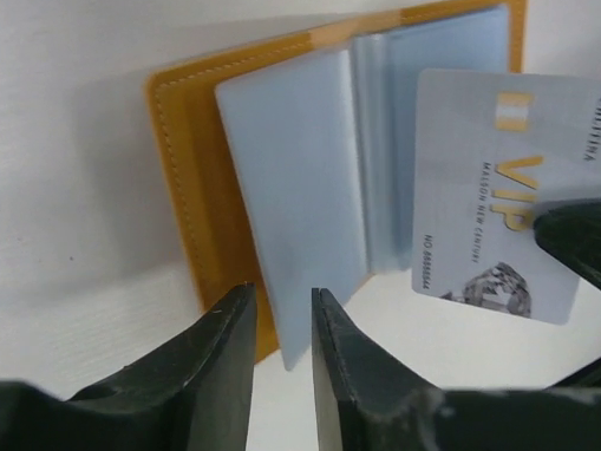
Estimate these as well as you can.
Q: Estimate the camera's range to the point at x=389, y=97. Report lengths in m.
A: 0.180 m.
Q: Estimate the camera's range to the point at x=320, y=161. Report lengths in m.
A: 0.169 m.
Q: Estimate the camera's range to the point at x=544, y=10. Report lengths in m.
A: 0.214 m.
